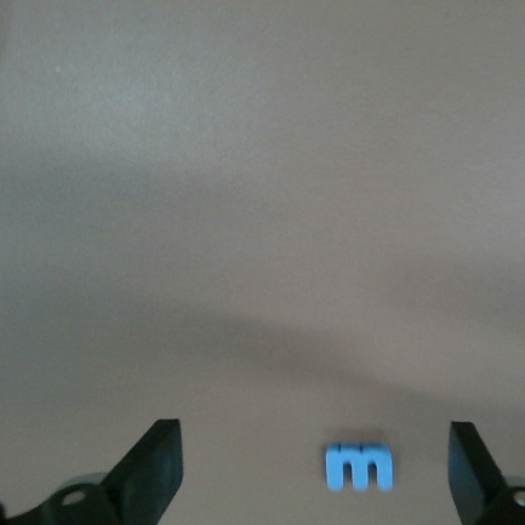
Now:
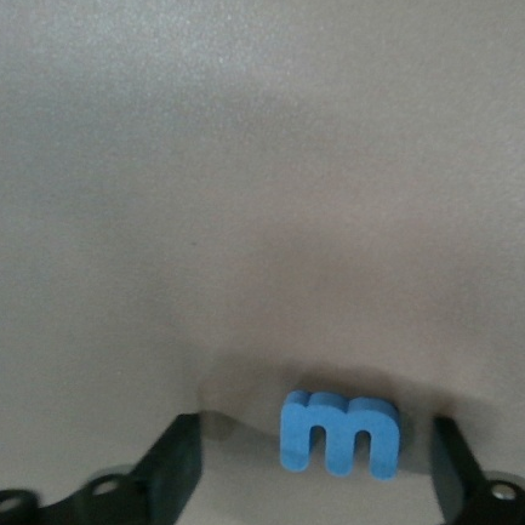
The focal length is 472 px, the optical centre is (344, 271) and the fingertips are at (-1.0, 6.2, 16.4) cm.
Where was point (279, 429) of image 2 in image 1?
[324, 466]
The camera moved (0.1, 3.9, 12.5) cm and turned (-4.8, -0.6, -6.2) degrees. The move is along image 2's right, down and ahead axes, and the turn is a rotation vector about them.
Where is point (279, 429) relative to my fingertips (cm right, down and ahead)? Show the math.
Same point in image 1: (324, 466)
Lens distortion: small
With the camera's turn undone = (324, 466) rotated by (4.8, 0.6, 6.2) degrees = (311, 418)
Disparity in x = 311 - 279 = 32 px
Pixels from centre = 311 - 344 = -33 px
Depth = (focal length * move right - pixels from centre * move ahead) / disparity = (472 * 0.1 - (-33) * 12.5) / 32 = (47.2 - (-412.5)) / 32 = 459.7 / 32 = 14.4 cm
Right of the camera = (x - centre x) * depth / focal length = (279 - 344) * 14.4 / 472 = -2.0 cm
Down from the camera = (y - centre y) * depth / focal length = (429 - 271) * 14.4 / 472 = 4.8 cm
Offset = (right, down, depth) - fingertips = (-2.0, 4.8, 14.4) - (-1.0, 6.2, 16.4) = (-1.0, -1.4, -2.0) cm
Between the fingers? maybe
